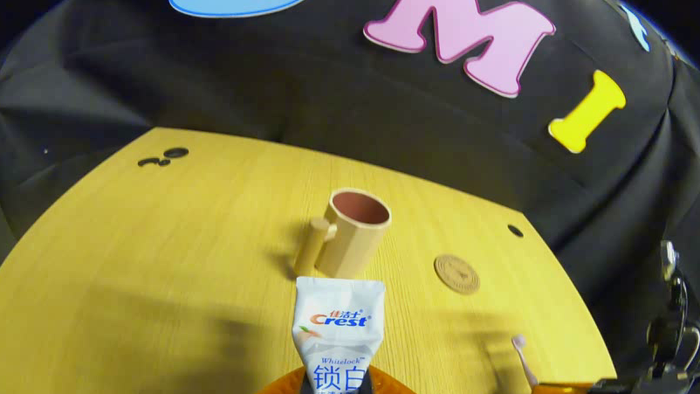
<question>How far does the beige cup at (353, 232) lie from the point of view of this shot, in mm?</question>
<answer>303mm</answer>
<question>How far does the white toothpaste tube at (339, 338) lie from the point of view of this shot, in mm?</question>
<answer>118mm</answer>
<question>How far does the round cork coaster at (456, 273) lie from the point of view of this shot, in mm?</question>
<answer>424mm</answer>
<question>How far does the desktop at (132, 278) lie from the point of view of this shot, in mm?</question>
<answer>238mm</answer>
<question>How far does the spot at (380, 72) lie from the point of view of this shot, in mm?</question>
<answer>494mm</answer>
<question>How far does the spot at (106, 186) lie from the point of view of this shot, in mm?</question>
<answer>353mm</answer>
